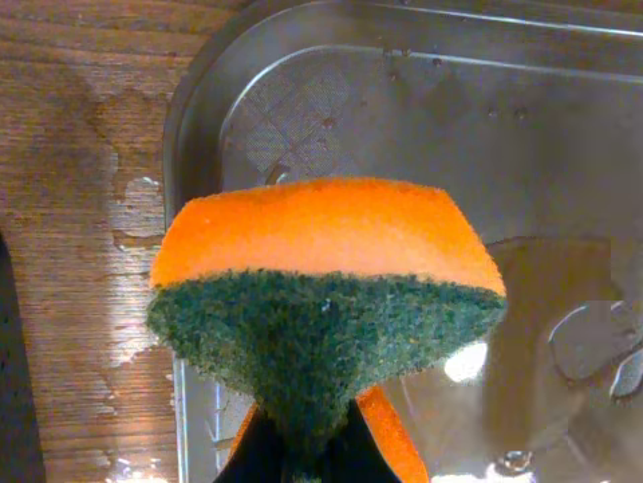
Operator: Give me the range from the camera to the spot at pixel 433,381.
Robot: Somewhere near 0.180 m.
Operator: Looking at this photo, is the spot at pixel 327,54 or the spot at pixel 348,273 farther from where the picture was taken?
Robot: I think the spot at pixel 327,54.
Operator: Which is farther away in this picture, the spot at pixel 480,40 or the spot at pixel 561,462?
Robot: Probably the spot at pixel 561,462.
